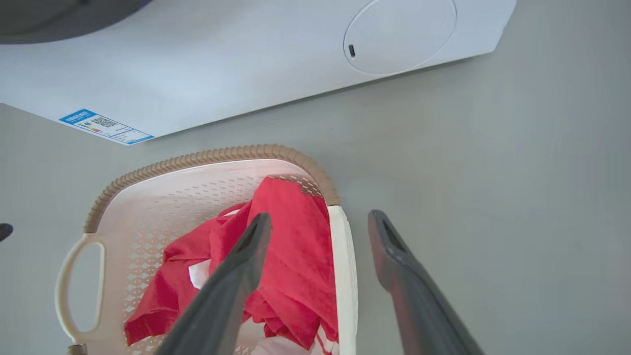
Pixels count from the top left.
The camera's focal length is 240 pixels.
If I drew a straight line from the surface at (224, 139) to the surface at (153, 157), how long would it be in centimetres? 16.2 centimetres
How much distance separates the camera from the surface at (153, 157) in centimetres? 46.0 centimetres
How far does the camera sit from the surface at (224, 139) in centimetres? 41.6 centimetres
